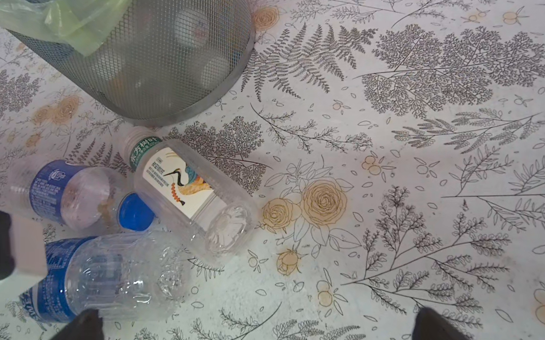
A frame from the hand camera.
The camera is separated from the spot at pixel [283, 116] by 326 mm.
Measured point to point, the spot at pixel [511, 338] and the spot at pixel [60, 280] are 312 mm apart.
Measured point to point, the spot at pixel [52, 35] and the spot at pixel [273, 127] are 198 mm apart.
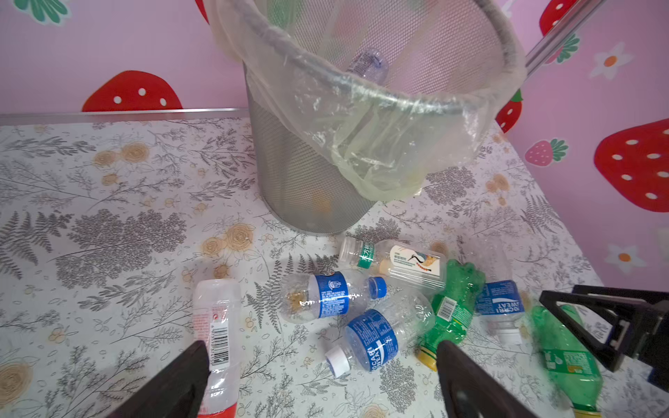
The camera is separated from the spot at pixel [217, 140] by 435 mm.
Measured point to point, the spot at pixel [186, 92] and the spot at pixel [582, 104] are 870 mm apart.
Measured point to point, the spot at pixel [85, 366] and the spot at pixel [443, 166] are 432 mm apart.
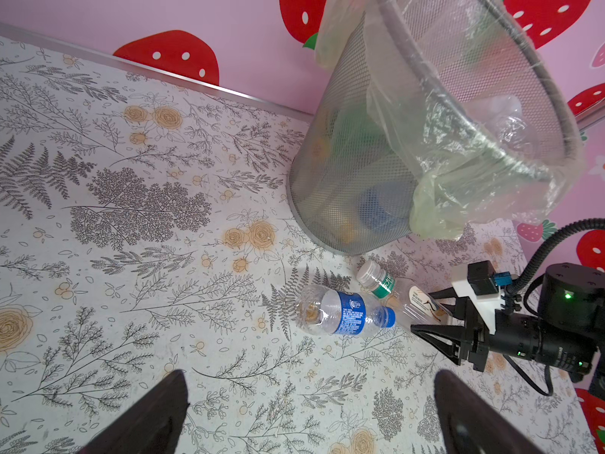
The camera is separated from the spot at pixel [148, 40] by 413 mm.
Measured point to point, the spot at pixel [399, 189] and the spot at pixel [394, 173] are 20 mm apart.
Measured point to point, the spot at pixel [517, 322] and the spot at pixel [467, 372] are 189 mm apart.
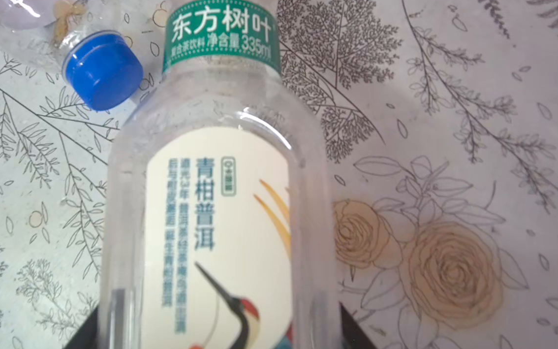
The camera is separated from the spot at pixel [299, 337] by 70 mm.
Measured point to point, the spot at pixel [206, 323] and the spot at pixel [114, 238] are 27 mm apart.
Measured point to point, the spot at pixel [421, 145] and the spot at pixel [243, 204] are 121 mm apart.
